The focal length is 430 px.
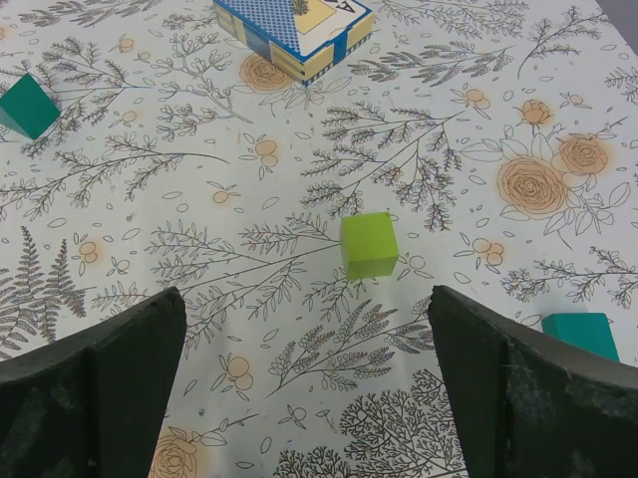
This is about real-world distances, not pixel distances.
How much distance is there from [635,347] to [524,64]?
0.622ft

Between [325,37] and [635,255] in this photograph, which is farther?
[325,37]

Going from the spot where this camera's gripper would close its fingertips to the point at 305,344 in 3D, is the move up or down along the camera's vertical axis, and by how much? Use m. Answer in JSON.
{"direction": "down", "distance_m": 0.032}

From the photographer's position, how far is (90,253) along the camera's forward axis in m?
0.234

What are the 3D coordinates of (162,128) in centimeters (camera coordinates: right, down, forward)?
(-9.9, -7.0, 27.1)

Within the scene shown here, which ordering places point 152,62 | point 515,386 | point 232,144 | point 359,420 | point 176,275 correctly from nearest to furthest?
point 515,386
point 359,420
point 176,275
point 232,144
point 152,62

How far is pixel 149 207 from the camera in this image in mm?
246

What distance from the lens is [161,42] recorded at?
30.5 cm

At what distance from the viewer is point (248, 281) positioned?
226 millimetres

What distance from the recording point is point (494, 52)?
0.974 ft

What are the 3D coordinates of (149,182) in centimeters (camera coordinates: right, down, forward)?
(-10.1, -3.3, 25.3)

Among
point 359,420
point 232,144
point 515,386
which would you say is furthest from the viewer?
point 232,144

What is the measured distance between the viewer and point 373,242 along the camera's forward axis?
208 millimetres

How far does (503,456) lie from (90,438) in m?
0.087

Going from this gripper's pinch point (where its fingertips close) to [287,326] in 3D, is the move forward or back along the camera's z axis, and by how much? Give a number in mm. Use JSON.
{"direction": "forward", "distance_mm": 67}

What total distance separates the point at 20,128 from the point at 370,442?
0.273m

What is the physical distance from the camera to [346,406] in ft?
0.653

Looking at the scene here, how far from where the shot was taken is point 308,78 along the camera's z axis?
28.1 cm

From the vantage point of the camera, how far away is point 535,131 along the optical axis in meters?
0.267

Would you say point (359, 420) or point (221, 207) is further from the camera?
point (221, 207)

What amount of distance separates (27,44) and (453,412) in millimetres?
363

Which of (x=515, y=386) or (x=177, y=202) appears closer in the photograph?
(x=515, y=386)

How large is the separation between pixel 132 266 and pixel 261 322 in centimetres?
7.8

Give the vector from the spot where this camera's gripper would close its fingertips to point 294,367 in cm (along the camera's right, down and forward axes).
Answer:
(-0.8, 4.2, 5.8)

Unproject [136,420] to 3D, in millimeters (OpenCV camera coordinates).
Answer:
(-46, 46, 106)

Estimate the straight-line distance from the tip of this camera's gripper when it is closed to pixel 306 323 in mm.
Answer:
71

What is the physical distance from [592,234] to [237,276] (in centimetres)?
19.4
